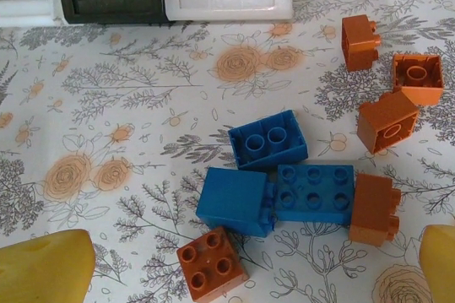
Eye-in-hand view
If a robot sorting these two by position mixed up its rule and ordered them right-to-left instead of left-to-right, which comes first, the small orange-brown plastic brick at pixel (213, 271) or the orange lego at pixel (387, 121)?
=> The orange lego
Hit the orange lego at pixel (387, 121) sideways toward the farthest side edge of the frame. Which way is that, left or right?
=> Left
